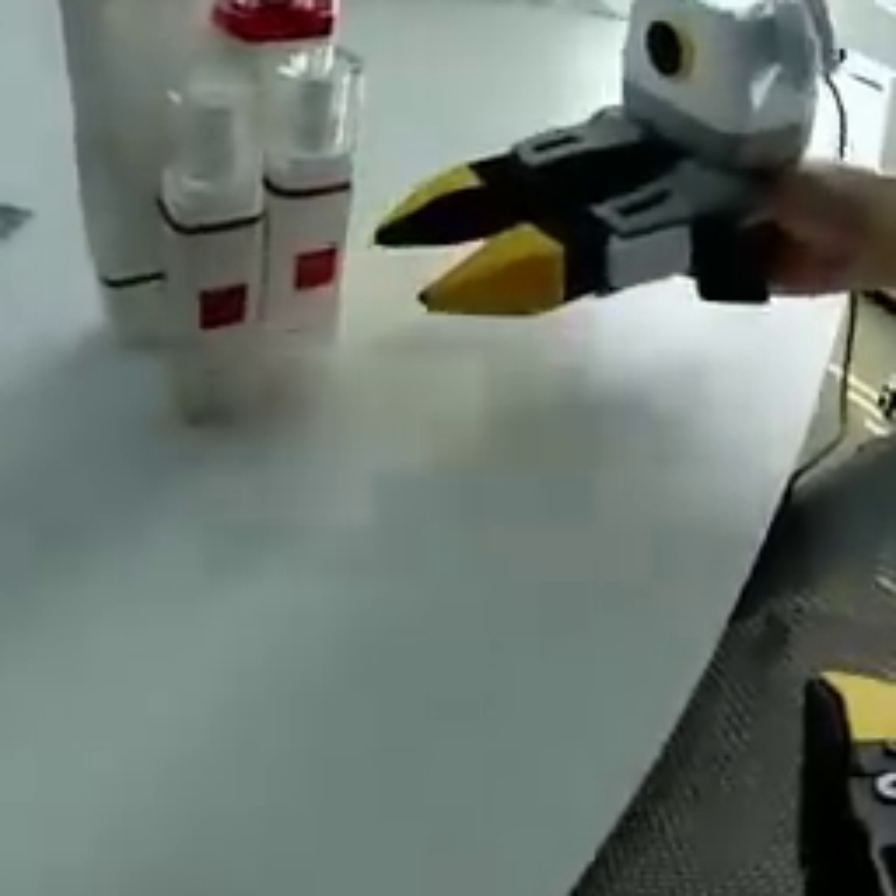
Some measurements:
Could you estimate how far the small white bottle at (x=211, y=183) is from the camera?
about 19.9 cm

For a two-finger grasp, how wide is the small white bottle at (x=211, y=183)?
about 2.9 cm

